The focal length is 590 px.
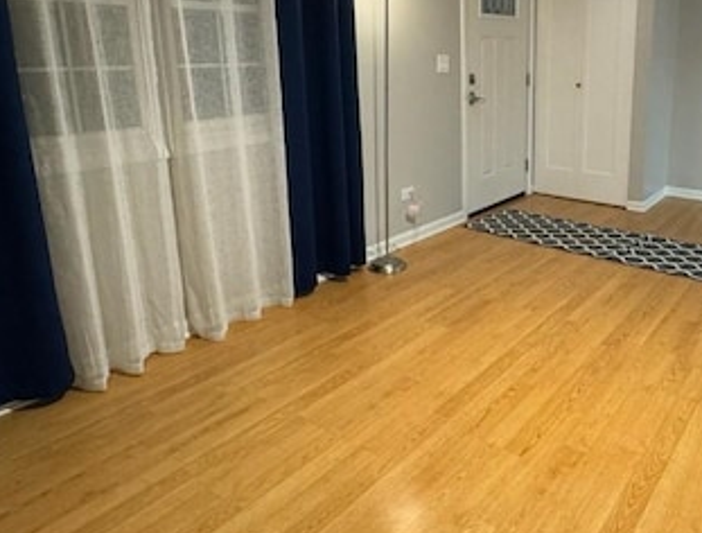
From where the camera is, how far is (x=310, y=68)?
312 cm

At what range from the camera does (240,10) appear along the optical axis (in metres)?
2.81

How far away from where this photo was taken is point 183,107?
272 cm

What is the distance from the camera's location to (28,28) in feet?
7.61

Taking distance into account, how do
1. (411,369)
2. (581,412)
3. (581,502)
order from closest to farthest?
(581,502) → (581,412) → (411,369)

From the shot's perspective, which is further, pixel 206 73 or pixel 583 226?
pixel 583 226

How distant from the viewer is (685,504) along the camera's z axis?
5.89 feet

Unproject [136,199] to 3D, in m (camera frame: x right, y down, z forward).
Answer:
(-0.85, -0.31, 2.73)

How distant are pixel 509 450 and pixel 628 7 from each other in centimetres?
365

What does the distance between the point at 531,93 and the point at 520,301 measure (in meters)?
2.47

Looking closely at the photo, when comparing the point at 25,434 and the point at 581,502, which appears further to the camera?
the point at 25,434

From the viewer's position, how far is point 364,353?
2843mm

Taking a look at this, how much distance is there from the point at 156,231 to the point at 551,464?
1869mm

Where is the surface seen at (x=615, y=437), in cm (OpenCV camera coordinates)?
(97, 62, 211)

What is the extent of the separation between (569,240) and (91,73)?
2.97 metres

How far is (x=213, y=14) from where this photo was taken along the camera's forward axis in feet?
8.95

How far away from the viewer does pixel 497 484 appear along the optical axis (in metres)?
2.00

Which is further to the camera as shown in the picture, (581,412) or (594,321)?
(594,321)

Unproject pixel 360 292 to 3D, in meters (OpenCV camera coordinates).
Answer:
(0.09, 0.13, 3.45)

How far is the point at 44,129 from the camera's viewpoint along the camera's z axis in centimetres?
242

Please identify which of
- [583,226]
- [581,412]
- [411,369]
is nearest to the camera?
[581,412]

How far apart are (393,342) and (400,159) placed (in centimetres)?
144

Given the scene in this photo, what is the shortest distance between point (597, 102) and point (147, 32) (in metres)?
3.46
